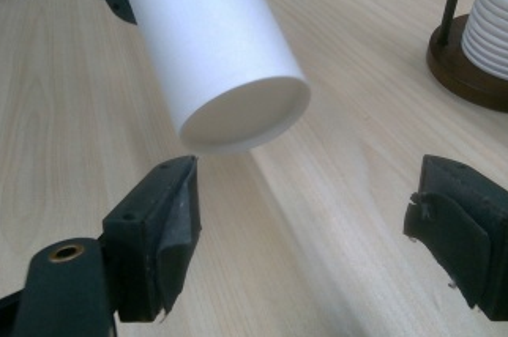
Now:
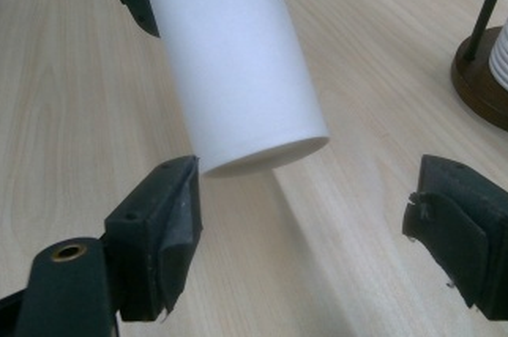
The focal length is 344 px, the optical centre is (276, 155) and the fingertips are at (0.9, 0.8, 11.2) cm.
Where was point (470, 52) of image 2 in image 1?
[443, 37]
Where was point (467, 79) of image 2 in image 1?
[442, 62]
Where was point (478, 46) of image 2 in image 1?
[450, 31]
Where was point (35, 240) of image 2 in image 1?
[24, 239]
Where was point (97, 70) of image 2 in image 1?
[84, 77]
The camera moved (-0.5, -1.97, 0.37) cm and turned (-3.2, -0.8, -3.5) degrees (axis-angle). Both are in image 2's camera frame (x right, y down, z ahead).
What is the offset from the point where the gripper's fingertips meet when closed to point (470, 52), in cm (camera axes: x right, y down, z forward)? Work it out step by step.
Match in image 1: (443, 37)
Lens distortion: small
Corrected for the turn = (443, 37) rotated by (3.2, 0.8, 3.5) degrees = (460, 25)
Disparity in y = 25 − 52 = -27 px
Pixels from centre = 25 − 155 = -130 px
Depth = (focal length × move down − pixels from centre × move ahead) / disparity = (344 × (-1.97) − (-130) × 0.37) / (-27) = (-677.68 − (-48.1)) / (-27) = -629.58 / (-27) = 23.3 cm
Right of the camera ≈ 13.3 cm
Down from the camera ≈ -7.1 cm
Offset = (right, down, depth) − fingertips = (13.3, -7.1, 23.3) − (0.9, 0.8, 11.2) = (12.4, -7.9, 12.1) cm
Between the fingers? no
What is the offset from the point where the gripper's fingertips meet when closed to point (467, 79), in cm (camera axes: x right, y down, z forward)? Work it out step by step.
Match in image 1: (442, 62)
Lens distortion: small
Corrected for the turn = (442, 62) rotated by (3.2, 0.8, 3.5) degrees = (457, 51)
Disparity in y = 51 − 79 = -28 px
Pixels from centre = 51 − 155 = -104 px
Depth = (focal length × move down − pixels from centre × move ahead) / disparity = (344 × (-1.97) − (-104) × 0.37) / (-28) = (-677.68 − (-38.48)) / (-28) = -639.2 / (-28) = 22.8 cm
Right of the camera ≈ 12.8 cm
Down from the camera ≈ -5.1 cm
Offset = (right, down, depth) − fingertips = (12.8, -5.1, 22.8) − (0.9, 0.8, 11.2) = (11.9, -5.9, 11.6) cm
Between the fingers? no
